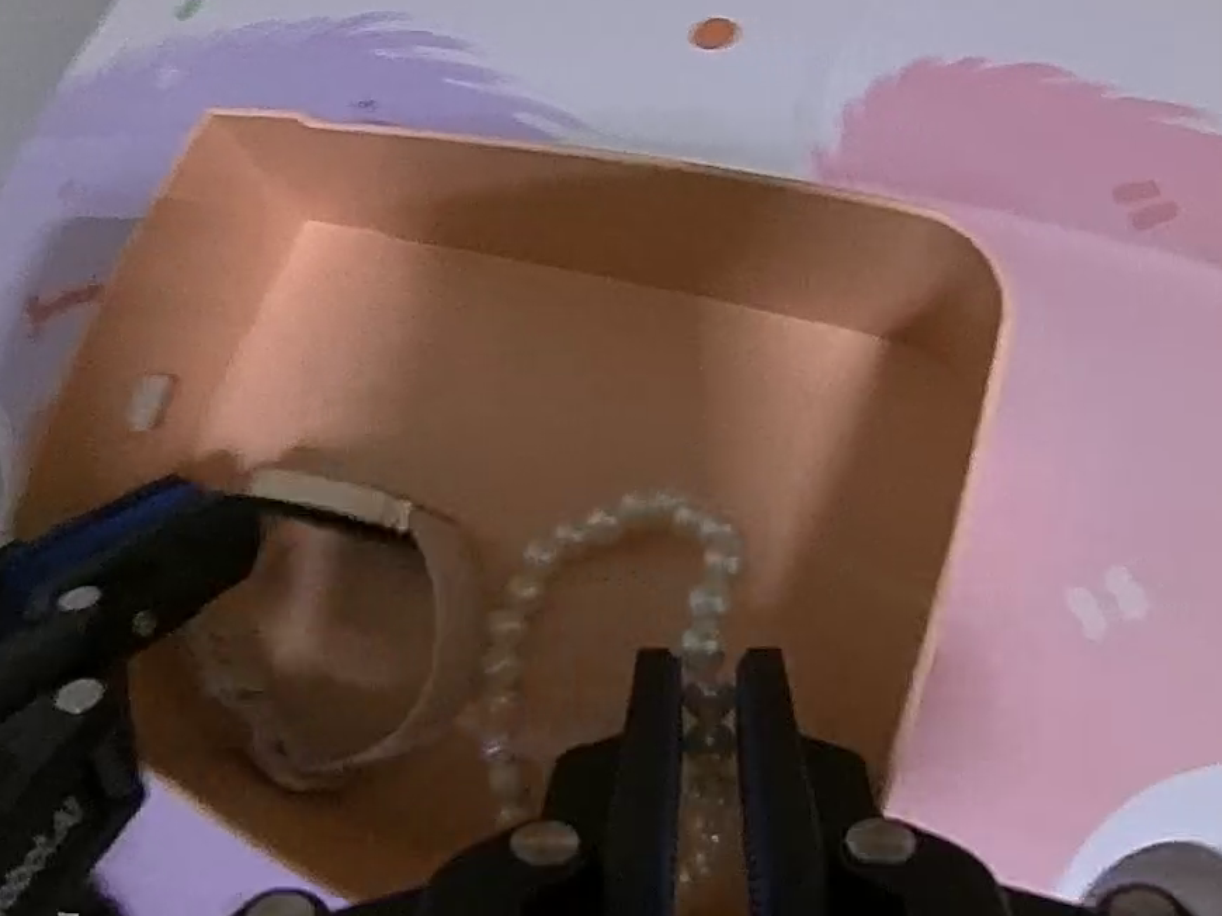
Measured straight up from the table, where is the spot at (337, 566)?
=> 0 mm
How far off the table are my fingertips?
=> 26 mm
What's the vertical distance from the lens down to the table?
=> 158 mm
